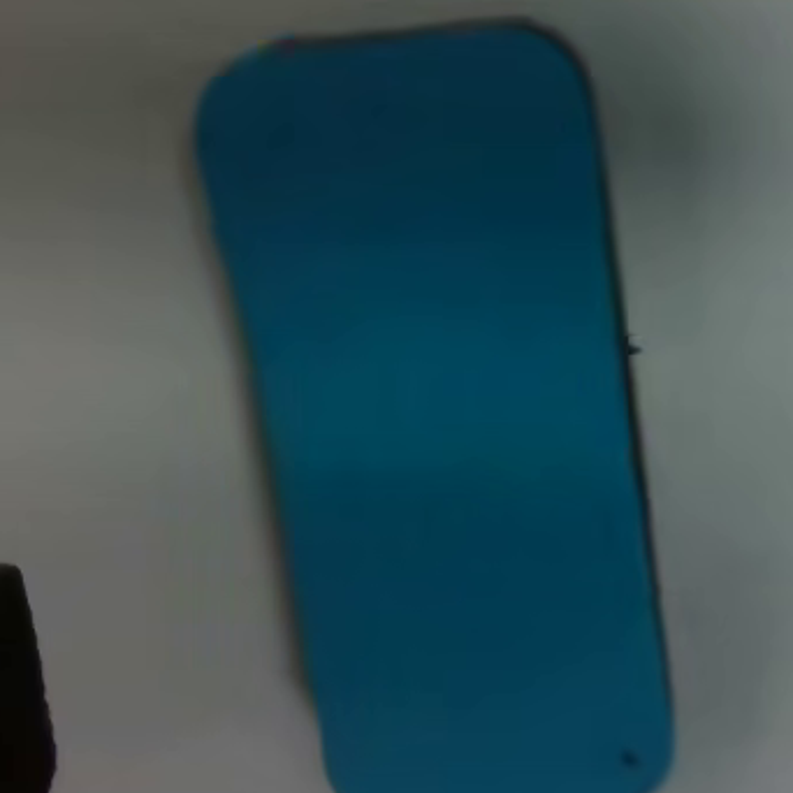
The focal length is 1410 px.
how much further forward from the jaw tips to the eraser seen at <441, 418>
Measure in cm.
7.6 cm.
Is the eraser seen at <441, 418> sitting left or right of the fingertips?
Left.
